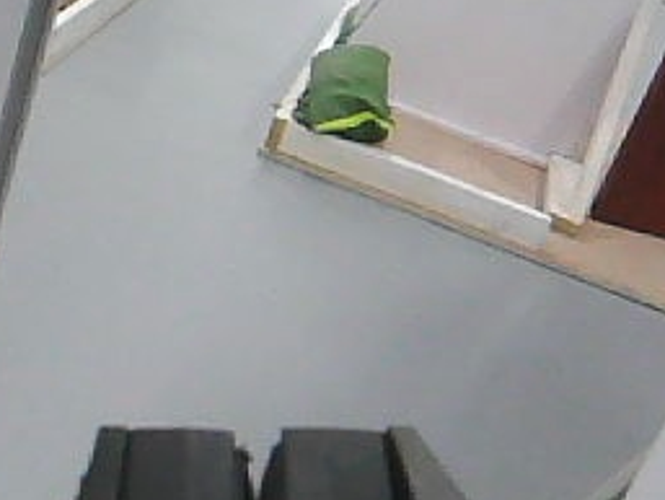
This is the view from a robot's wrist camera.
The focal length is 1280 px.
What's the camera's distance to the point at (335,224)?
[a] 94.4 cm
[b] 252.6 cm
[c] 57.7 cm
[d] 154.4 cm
[b]
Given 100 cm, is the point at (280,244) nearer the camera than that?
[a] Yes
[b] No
[b]
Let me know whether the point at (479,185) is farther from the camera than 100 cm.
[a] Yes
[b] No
[a]
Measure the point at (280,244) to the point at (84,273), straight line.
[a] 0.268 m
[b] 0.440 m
[b]
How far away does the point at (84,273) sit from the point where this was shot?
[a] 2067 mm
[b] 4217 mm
[a]
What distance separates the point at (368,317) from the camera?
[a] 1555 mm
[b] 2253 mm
[b]
